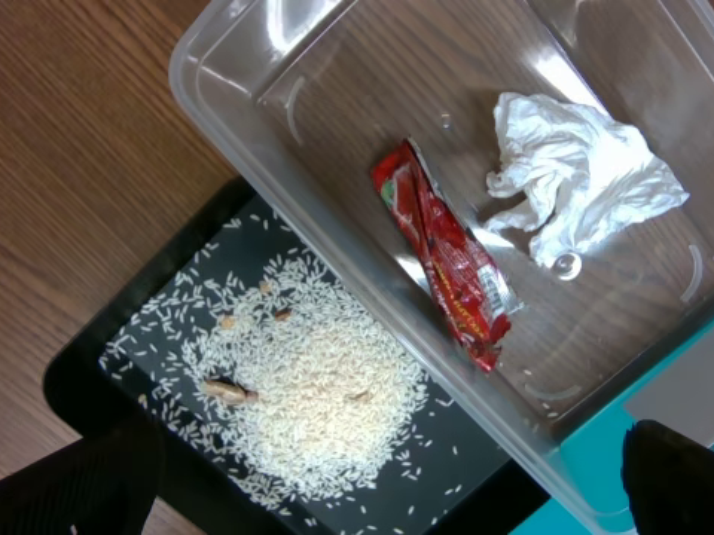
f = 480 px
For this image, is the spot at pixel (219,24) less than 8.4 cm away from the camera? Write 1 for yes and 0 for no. 0
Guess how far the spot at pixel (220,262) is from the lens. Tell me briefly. In camera coordinates, the spot at pixel (220,262) has a depth of 30.9 cm.
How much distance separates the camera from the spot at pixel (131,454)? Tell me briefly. The depth of the spot at pixel (131,454) is 8.7 cm.
